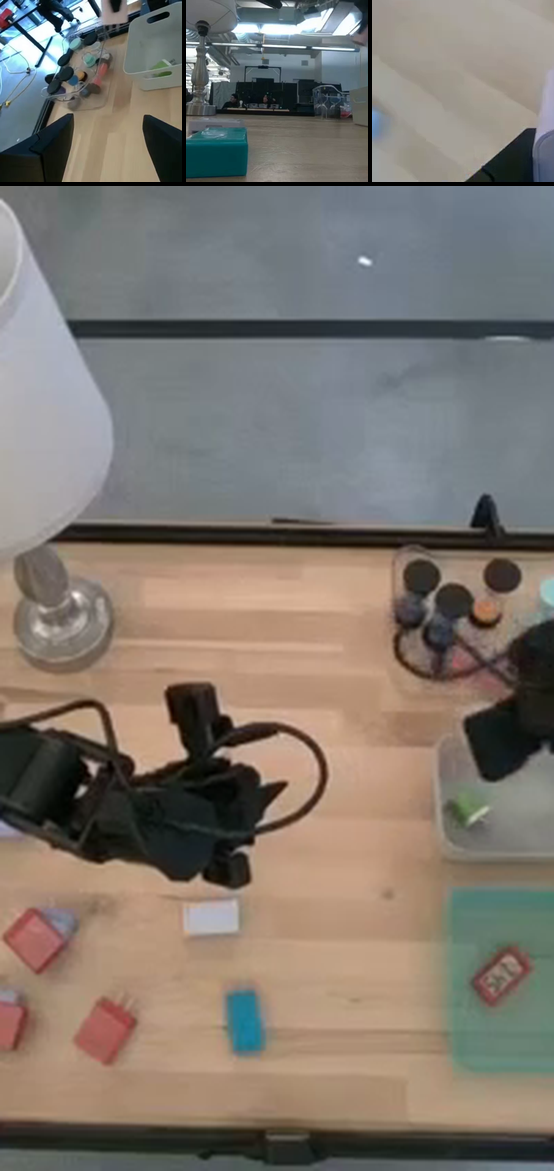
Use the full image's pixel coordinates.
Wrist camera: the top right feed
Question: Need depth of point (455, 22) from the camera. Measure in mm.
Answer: Close to 393 millimeters.

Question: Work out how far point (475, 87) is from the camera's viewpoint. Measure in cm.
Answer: 37.1 centimeters, roughly.

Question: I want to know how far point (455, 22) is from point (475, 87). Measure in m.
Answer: Looks like 0.083 meters.

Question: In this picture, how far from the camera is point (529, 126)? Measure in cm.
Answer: It's about 33.1 centimeters away.

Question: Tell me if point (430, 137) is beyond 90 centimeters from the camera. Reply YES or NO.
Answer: NO.

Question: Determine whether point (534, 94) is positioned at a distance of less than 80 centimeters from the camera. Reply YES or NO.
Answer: YES.

